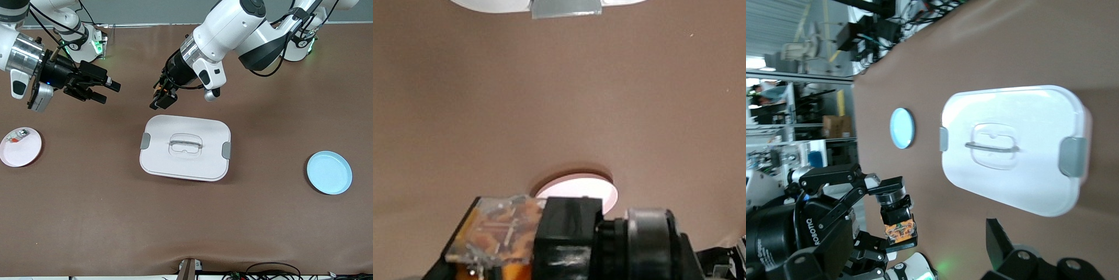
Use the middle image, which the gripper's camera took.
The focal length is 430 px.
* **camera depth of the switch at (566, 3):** 367 mm
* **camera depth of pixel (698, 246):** 1264 mm
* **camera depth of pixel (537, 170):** 834 mm
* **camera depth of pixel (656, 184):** 947 mm
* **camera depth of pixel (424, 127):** 699 mm
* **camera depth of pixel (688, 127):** 805 mm
